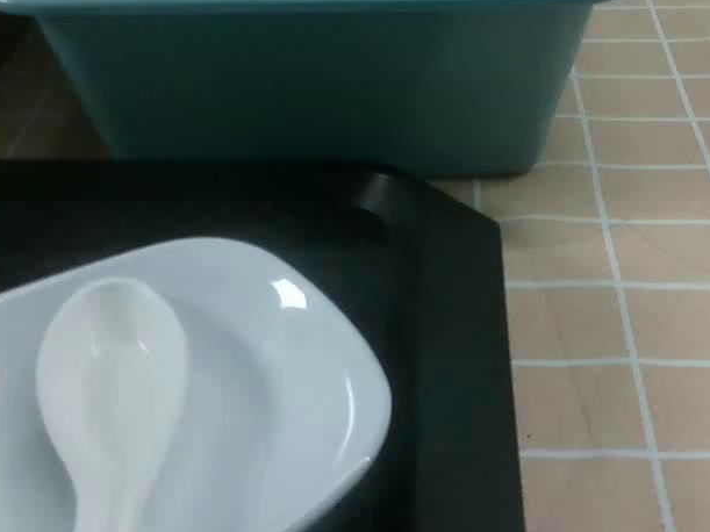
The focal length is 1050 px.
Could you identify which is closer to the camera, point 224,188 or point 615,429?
point 615,429

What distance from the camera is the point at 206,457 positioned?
29.9 centimetres

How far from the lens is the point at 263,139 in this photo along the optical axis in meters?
0.41

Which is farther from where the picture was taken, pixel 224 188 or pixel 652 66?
pixel 652 66

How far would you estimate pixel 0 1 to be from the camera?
1.178ft

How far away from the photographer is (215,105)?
1.306 ft

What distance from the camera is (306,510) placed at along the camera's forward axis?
255mm

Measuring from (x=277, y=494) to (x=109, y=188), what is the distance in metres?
0.19

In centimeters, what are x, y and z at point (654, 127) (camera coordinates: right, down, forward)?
(13.3, -6.2, 45.8)

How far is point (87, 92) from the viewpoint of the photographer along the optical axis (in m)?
0.40

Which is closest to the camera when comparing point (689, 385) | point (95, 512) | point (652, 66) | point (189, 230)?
point (95, 512)

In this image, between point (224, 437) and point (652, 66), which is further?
point (652, 66)

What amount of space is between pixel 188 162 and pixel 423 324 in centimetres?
14.6

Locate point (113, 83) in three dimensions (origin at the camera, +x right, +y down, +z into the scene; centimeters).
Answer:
(-8.5, -6.5, 38.7)

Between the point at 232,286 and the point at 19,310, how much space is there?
2.46 inches

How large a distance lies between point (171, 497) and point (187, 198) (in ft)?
0.52

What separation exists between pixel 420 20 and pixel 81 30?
0.368 ft

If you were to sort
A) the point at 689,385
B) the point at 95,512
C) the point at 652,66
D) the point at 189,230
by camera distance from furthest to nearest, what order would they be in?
1. the point at 652,66
2. the point at 189,230
3. the point at 689,385
4. the point at 95,512

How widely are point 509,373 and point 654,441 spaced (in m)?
0.06

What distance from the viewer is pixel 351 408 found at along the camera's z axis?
28.1 cm

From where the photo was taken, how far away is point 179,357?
0.32 metres

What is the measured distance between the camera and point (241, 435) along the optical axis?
304 millimetres

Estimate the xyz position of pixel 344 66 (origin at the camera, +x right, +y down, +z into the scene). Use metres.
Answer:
(-0.003, -0.071, 0.380)
